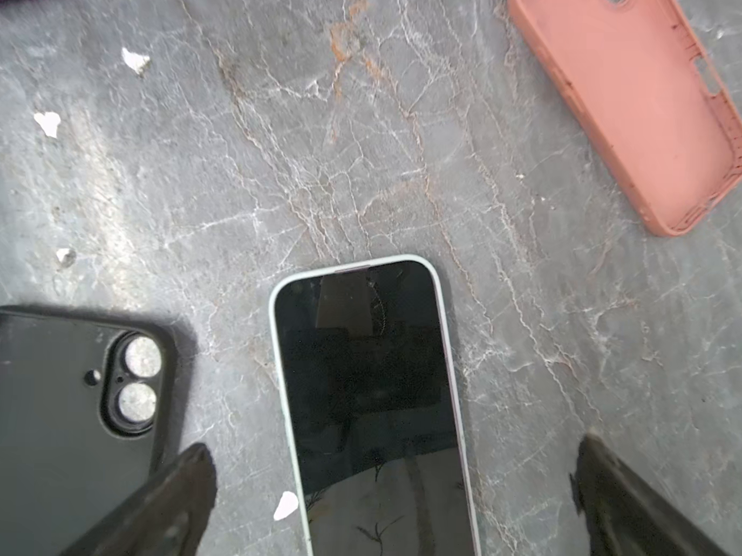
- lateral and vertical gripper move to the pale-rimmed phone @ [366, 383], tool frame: Left: 10 millimeters; down: 33 millimeters.
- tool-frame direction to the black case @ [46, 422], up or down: Down.
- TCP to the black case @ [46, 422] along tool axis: 41 millimeters.
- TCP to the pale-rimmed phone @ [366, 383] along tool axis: 60 millimeters.
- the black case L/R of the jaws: Left.
